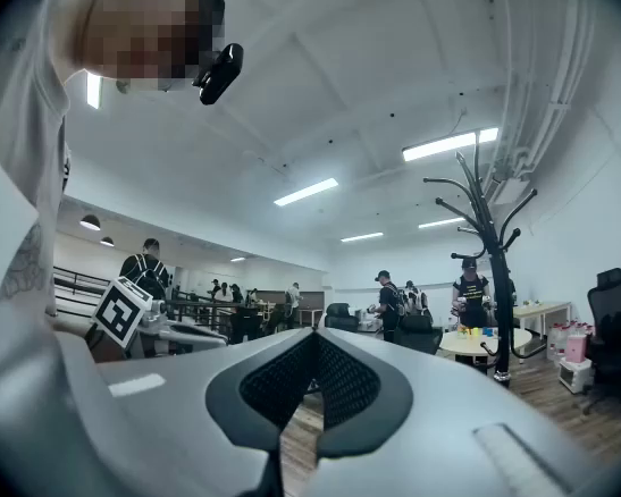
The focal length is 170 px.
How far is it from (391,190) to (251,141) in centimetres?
288.3

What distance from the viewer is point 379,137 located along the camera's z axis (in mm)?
2286

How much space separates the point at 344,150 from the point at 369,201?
1540mm

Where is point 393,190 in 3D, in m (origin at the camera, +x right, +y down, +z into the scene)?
(1.765, -1.254, 3.310)

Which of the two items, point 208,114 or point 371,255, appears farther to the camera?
point 371,255

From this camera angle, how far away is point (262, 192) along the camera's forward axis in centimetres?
378.7

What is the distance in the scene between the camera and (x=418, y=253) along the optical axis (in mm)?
4505

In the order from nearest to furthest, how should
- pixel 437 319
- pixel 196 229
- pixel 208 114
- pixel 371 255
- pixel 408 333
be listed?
pixel 408 333, pixel 208 114, pixel 196 229, pixel 437 319, pixel 371 255

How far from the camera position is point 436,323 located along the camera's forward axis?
382.6cm

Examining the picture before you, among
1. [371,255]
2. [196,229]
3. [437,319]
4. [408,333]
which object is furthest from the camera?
[371,255]

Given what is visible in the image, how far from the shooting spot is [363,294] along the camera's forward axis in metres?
5.207

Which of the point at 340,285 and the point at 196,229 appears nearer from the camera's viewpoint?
the point at 196,229

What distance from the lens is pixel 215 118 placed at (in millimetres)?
2054

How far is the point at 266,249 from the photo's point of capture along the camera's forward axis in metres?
3.942

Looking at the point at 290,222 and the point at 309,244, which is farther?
the point at 309,244

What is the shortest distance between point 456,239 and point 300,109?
16.398 feet

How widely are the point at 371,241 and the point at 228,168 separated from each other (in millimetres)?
4546

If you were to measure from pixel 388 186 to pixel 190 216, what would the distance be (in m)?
3.821

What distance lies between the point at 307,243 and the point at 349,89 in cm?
407.5

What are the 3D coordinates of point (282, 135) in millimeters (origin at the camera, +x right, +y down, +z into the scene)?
(-471, -1805, 2431)

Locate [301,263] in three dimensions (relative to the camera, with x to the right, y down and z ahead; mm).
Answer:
(-265, 443, 4918)

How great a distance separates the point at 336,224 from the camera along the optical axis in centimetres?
494.3

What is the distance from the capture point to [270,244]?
4.080 metres
